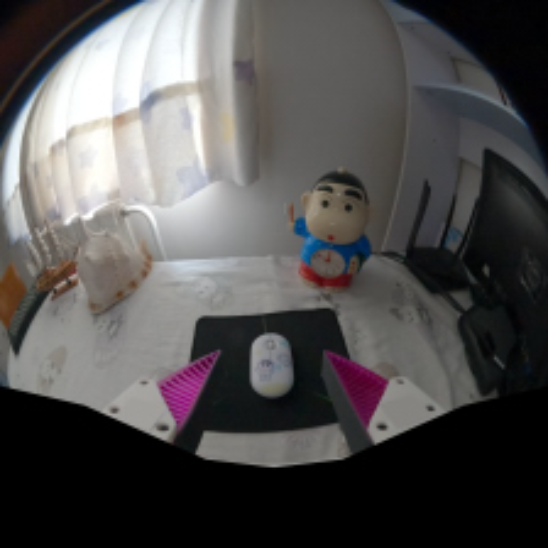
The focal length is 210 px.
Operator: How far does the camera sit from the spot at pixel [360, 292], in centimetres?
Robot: 41.9
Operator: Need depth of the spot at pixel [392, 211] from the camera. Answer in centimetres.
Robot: 65.0
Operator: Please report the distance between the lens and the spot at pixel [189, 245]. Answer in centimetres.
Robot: 76.5
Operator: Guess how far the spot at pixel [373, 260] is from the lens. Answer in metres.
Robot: 0.503
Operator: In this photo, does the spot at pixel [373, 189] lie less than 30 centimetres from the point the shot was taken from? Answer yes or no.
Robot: no
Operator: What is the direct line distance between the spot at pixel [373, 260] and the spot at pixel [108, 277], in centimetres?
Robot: 61.8
